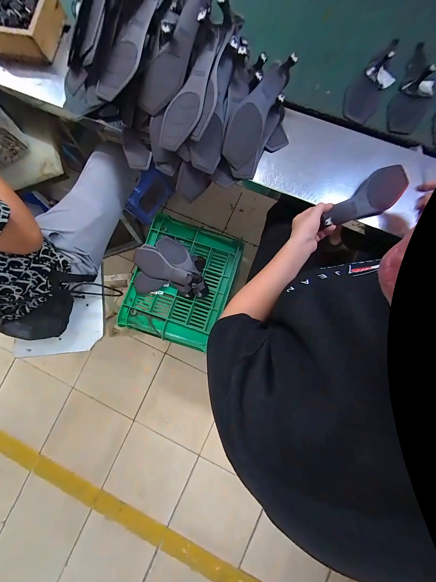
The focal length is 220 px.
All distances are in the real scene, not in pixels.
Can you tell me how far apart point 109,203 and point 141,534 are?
156.4cm

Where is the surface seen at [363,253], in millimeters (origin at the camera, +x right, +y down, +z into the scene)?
(518, -133, 795)

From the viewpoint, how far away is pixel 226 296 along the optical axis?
0.712 metres

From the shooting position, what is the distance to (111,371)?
1.276 metres

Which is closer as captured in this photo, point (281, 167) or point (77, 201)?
point (281, 167)

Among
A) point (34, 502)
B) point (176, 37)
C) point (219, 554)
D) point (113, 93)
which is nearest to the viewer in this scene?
point (176, 37)

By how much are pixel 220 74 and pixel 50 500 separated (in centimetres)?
212.8

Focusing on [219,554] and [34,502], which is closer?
[219,554]

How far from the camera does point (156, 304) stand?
71.2cm

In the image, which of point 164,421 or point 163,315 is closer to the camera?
point 163,315

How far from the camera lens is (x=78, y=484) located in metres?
1.155

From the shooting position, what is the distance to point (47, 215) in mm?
589

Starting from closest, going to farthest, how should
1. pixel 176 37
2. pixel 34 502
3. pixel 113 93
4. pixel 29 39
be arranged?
1. pixel 176 37
2. pixel 113 93
3. pixel 29 39
4. pixel 34 502

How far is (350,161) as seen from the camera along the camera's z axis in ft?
1.636

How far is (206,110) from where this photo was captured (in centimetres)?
44.0

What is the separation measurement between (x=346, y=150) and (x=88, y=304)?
82.1 cm

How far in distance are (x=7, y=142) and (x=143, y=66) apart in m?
0.482

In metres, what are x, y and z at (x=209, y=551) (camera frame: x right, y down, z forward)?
(-0.044, 1.294, 1.106)

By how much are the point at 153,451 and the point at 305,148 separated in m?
1.456

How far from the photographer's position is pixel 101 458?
115.6cm

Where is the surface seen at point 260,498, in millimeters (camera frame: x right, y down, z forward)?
(30, 146, 157)

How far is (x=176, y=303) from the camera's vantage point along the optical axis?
2.340 ft

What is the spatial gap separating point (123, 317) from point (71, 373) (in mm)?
853
